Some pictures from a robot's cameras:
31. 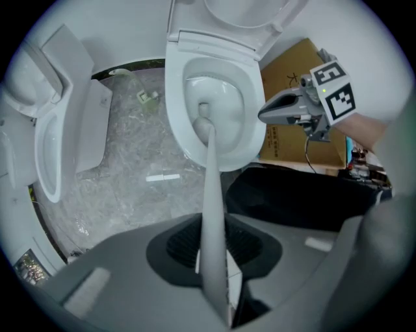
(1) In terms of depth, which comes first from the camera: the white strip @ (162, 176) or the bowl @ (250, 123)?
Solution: bowl
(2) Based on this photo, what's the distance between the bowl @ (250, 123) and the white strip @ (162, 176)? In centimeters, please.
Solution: 61.5
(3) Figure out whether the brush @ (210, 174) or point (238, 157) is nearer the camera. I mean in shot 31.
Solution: brush @ (210, 174)
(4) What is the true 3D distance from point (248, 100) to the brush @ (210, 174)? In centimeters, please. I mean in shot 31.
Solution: 37.7
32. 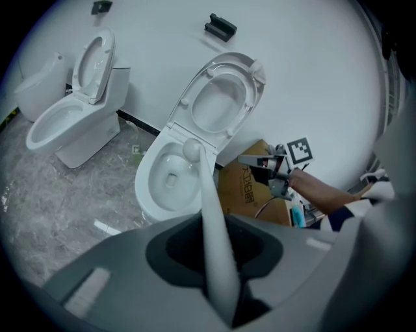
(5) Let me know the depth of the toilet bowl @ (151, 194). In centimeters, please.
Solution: 33.0
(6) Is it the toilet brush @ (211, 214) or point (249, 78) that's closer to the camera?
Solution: toilet brush @ (211, 214)
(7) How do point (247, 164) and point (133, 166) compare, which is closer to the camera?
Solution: point (247, 164)
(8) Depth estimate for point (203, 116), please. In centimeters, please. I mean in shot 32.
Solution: 55.5
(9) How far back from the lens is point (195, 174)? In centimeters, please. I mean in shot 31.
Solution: 70.3
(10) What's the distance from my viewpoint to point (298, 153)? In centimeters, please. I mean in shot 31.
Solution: 49.1
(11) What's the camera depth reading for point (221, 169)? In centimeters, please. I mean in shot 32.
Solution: 123.4
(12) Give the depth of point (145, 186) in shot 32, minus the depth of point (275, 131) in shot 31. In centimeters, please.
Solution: -31.0
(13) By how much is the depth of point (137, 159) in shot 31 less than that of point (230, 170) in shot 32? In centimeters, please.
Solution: 45.4
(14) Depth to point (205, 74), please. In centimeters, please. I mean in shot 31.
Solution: 34.1
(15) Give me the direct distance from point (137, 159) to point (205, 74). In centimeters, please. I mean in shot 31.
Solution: 64.3
